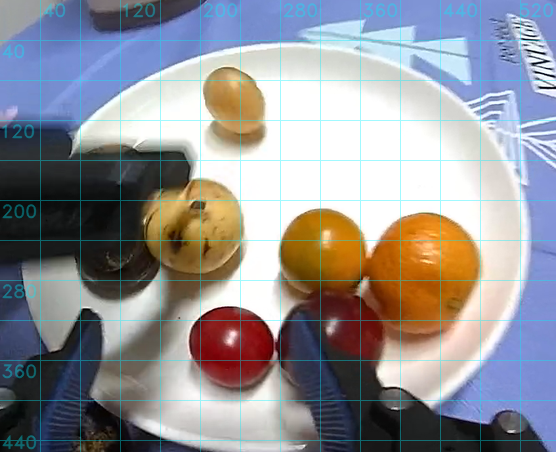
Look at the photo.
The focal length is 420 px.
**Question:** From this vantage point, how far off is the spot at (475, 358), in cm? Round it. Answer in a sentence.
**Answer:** It's 14 centimeters away.

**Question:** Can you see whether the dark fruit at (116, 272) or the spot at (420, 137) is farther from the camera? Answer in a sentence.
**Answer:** My answer is the spot at (420, 137).

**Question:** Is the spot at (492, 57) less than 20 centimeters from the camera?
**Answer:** no

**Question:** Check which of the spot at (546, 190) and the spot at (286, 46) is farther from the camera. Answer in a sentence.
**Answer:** The spot at (286, 46), it's more distant.

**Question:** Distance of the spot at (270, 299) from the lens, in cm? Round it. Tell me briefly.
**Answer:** Roughly 19 centimeters.

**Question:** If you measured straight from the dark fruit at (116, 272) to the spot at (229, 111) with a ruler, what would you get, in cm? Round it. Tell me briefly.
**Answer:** Around 12 centimeters.

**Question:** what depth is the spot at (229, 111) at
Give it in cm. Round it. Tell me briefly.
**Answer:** 24 centimeters or so.

